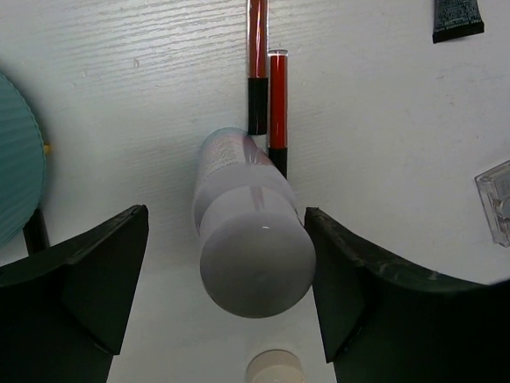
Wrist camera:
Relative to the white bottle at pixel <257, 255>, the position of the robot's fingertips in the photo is higher.
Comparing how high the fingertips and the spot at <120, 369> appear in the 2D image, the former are higher.
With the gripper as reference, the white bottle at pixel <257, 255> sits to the right.
